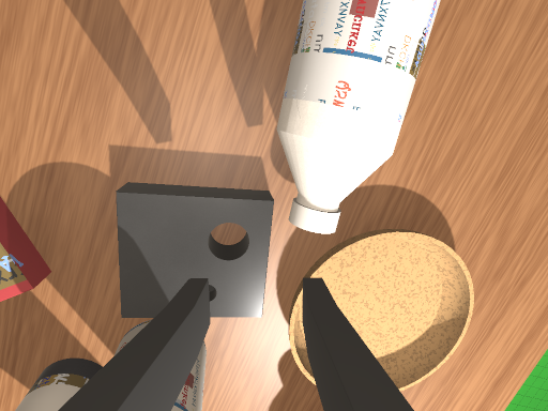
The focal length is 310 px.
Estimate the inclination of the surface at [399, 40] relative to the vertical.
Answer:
roughly 78°
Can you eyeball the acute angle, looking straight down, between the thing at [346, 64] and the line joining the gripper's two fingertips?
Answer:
roughly 77°
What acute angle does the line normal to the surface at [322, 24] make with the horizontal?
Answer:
roughly 38°
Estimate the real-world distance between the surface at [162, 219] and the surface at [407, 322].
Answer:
roughly 8.5 inches
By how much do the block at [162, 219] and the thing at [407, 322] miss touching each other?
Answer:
roughly 0.8 inches
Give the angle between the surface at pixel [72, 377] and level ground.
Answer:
roughly 89°
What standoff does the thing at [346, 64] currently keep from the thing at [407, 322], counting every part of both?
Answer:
roughly 0.8 inches
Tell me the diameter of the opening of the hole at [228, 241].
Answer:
roughly 1.0 inches
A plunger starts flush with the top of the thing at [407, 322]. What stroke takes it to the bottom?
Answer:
roughly 0.8 inches
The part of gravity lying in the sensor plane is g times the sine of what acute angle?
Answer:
roughly 19°
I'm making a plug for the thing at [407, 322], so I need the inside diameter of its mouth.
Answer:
roughly 5.5 inches
